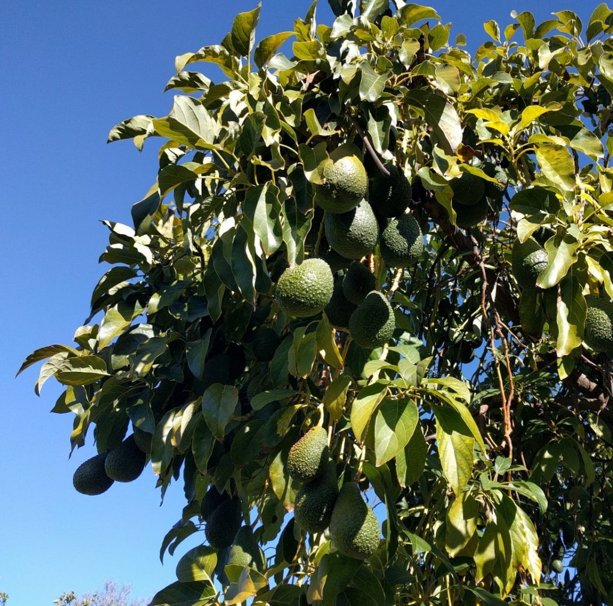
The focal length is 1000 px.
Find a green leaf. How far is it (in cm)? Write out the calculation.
Location: (570, 316)
Edges: (567, 355), (572, 275)
Apparent size = √((572 − 567)² + (355 − 275)²) = 80 px
Actual size ≈ 11.3 cm
Distance from the camera = focal length × actual size / apparent size = 1000 × 11.3 / 80 = 141.2 cm
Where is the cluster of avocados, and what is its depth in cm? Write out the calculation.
Location: (353, 244)
Edges: (334, 326), (377, 168)
Apparent size = √((377 − 334)² + (326 − 168)²) = 164 px
Actual size ≈ 22.3 cm
Distance from the camera = focal length × actual size / apparent size = 1000 × 22.3 / 164 = 136.0 cm
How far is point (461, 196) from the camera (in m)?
1.51
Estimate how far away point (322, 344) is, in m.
1.36
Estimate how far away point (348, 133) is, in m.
1.46
